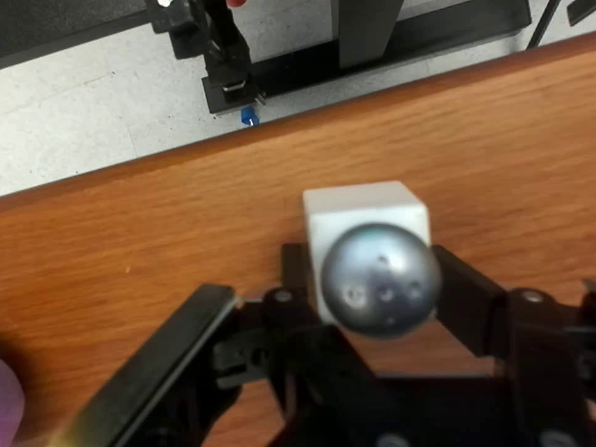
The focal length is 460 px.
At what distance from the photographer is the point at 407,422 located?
75 millimetres

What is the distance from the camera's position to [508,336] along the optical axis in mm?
104

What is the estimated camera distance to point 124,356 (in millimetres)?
191

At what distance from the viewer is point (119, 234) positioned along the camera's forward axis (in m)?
0.185

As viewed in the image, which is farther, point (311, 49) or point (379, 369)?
point (311, 49)

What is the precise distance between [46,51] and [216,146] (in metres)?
0.128

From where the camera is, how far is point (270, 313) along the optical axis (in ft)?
0.387

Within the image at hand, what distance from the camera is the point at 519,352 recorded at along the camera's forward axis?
9.6 cm

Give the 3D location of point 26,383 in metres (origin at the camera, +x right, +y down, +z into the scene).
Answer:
(-0.119, 0.070, 0.196)

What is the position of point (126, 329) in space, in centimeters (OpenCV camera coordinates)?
(-7.2, 4.4, 18.9)

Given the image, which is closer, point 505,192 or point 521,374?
point 521,374

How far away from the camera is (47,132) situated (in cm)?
95.1

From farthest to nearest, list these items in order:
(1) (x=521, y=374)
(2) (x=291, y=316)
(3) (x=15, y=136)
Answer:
(3) (x=15, y=136), (2) (x=291, y=316), (1) (x=521, y=374)

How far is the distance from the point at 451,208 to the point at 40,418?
0.641 feet

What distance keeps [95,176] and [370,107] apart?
114mm

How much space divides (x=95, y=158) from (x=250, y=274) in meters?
0.879

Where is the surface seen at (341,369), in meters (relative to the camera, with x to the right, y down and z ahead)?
(0.009, 0.029, 0.089)

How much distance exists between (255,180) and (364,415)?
0.379ft

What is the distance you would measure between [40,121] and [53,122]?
0.030 m

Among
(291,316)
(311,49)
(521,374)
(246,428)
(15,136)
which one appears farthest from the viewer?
(15,136)

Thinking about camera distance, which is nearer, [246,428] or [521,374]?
[521,374]

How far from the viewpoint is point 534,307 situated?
119 millimetres

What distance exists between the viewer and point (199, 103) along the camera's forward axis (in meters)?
0.913
